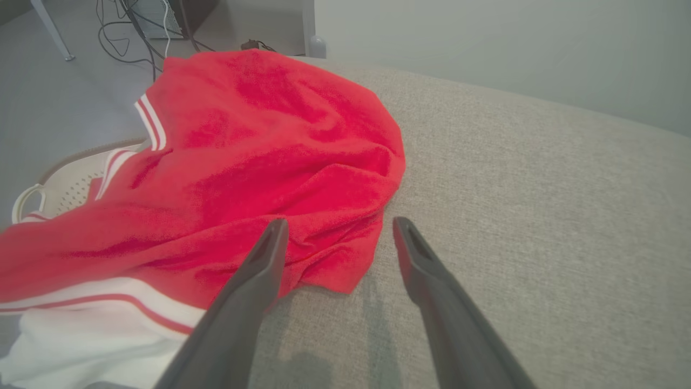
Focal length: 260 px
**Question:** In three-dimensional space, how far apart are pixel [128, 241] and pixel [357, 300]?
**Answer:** 118 millimetres.

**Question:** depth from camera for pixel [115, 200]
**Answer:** 133 millimetres.

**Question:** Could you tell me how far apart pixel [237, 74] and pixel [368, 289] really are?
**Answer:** 176 millimetres.

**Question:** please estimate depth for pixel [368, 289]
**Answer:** 146 millimetres.

